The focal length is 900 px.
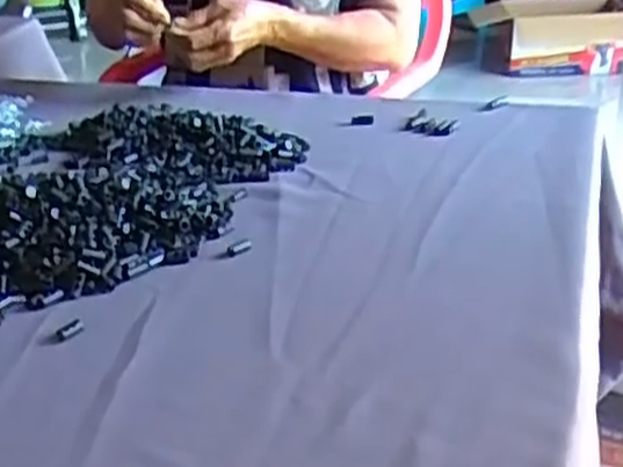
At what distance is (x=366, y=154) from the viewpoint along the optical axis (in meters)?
0.878

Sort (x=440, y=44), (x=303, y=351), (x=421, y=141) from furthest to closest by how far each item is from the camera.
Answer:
(x=440, y=44) > (x=421, y=141) > (x=303, y=351)

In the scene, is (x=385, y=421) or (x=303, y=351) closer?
(x=385, y=421)

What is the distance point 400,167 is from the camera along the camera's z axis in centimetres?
85.2

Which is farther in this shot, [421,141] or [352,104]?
[352,104]

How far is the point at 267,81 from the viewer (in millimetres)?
1136

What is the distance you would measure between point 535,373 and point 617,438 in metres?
0.569

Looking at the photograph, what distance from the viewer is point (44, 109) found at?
1011 millimetres

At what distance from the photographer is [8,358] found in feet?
1.932

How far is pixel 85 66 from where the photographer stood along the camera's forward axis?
111.45 inches

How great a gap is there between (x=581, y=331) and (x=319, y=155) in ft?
1.187

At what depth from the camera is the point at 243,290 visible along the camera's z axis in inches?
25.92

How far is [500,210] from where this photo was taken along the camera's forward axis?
0.777 metres

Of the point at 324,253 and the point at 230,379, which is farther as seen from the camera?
the point at 324,253

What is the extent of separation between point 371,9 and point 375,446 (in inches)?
28.27

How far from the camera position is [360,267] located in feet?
2.217

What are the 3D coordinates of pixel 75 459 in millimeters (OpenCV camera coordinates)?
(-131, 126, 486)

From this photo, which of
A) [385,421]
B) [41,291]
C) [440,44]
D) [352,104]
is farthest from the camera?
[440,44]

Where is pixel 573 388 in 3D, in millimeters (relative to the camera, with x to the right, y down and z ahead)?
(159, 95, 550)

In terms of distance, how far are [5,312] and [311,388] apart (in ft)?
0.775

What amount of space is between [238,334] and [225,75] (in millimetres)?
546

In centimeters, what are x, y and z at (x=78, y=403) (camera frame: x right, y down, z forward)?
(-14.5, 10.6, 54.7)

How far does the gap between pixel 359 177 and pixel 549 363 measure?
0.999 feet
